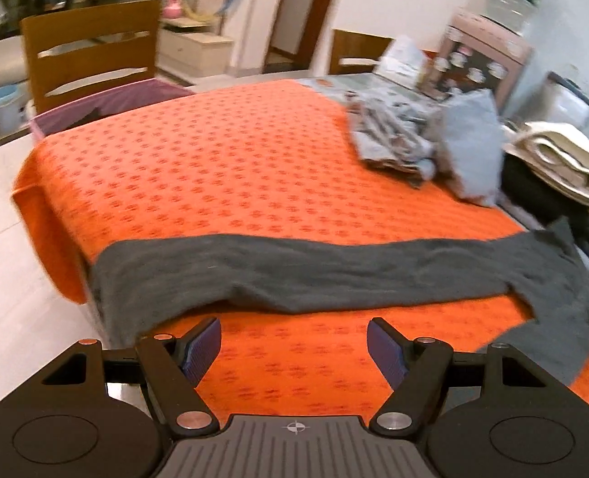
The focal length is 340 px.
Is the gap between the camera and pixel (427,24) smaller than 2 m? yes
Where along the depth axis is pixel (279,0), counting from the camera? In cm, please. 254.9
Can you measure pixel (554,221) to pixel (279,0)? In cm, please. 303.5
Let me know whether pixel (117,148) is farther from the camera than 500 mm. no
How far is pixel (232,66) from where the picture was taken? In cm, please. 275.1
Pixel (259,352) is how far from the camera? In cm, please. 24.8
